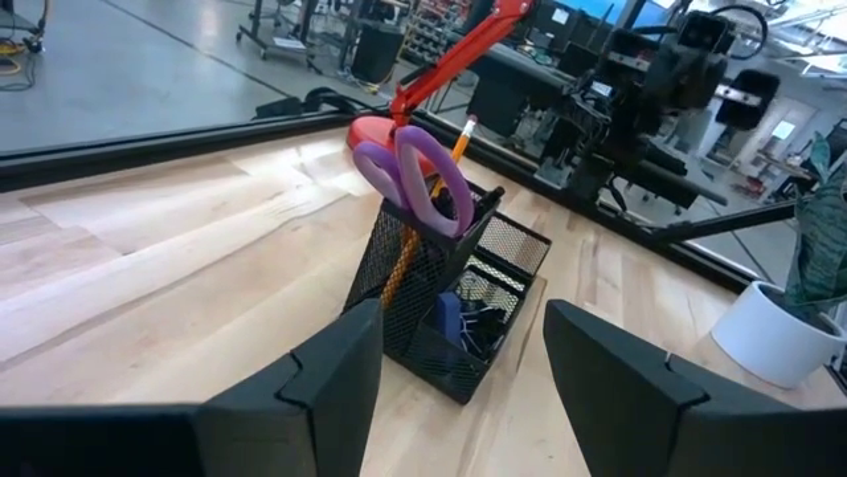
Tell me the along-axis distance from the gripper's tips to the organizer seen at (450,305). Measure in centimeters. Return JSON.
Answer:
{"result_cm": 17.9}
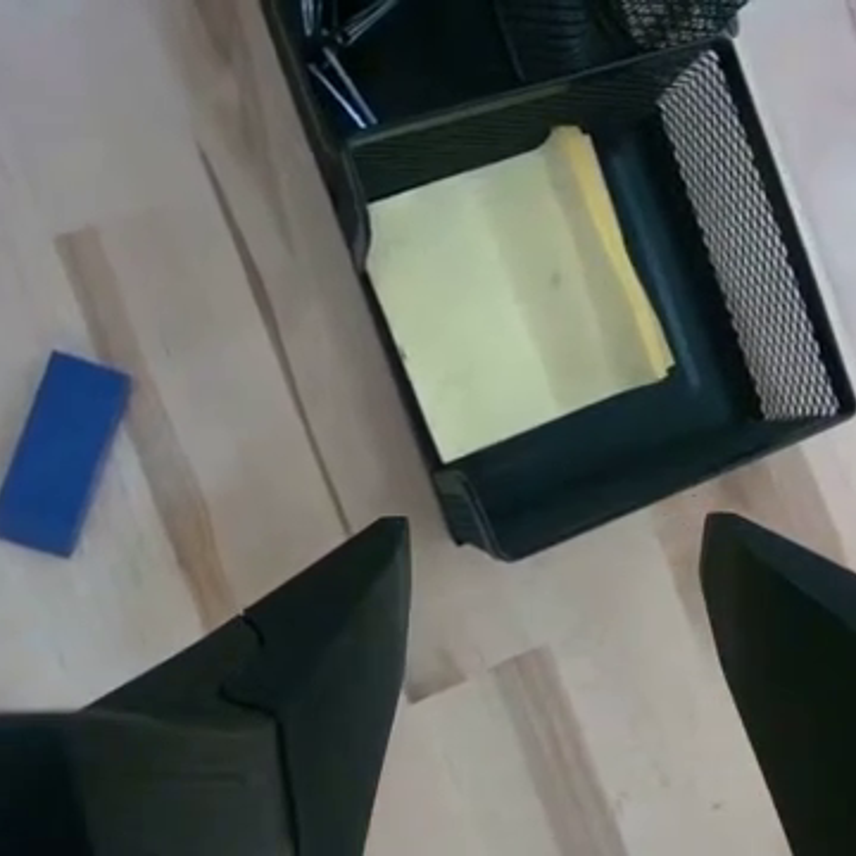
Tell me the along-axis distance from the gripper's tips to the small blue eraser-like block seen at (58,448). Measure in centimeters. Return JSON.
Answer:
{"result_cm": 8.5}
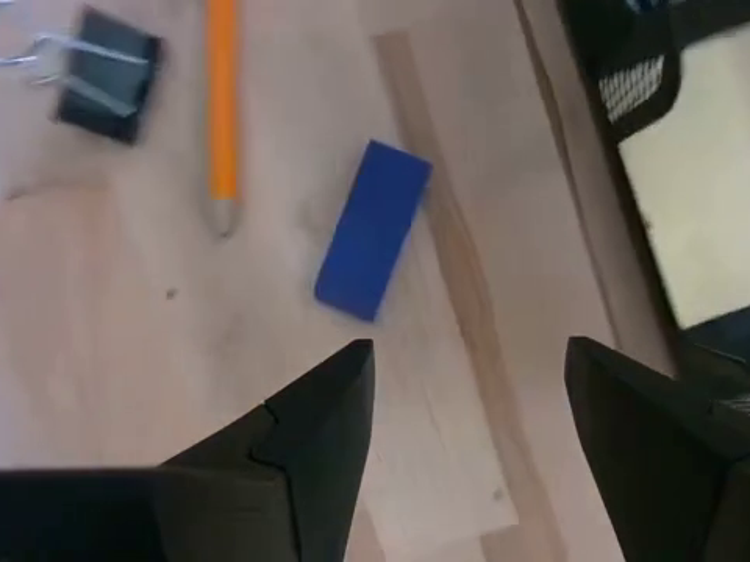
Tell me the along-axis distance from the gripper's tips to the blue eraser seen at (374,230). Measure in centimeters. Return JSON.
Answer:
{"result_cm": 4.5}
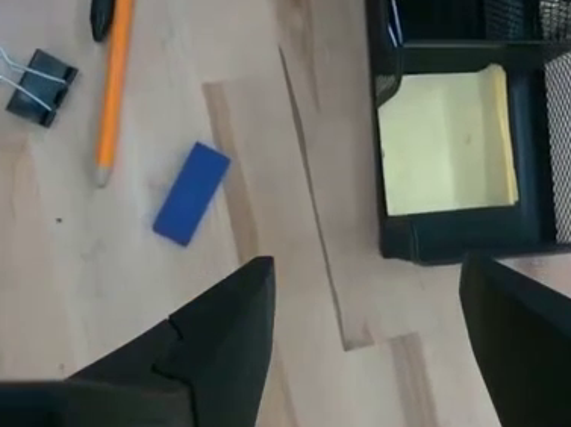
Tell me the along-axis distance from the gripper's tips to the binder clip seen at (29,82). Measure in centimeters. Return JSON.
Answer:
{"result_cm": 14.2}
